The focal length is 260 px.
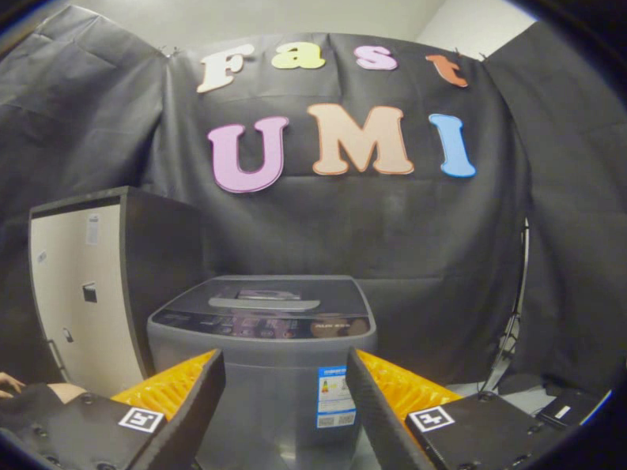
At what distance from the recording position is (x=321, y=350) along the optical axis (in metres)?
0.313

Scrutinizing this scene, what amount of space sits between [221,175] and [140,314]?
633 mm

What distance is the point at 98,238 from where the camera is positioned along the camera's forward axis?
30.8 cm

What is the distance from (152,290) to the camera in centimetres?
38.6

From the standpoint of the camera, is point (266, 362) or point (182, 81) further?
point (182, 81)

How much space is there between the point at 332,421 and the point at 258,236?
64.8cm

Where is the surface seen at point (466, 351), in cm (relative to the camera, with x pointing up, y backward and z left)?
(-51.1, -79.6, -62.4)

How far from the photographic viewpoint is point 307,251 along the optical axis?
803mm

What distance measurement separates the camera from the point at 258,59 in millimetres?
834

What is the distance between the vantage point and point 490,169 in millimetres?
762

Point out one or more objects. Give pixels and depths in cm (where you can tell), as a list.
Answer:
- grey top-loading washing machine (265, 369): 30.7 cm
- tall cabinet (85, 298): 30.9 cm
- dark garment (18, 404)

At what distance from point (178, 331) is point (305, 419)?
26.1 cm

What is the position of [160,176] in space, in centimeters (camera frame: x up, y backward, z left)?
(26.3, -82.6, 56.5)

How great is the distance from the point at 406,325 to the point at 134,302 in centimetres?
78.1

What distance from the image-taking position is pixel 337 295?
48.5 centimetres

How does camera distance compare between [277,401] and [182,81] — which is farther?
[182,81]

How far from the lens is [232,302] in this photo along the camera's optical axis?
445 mm
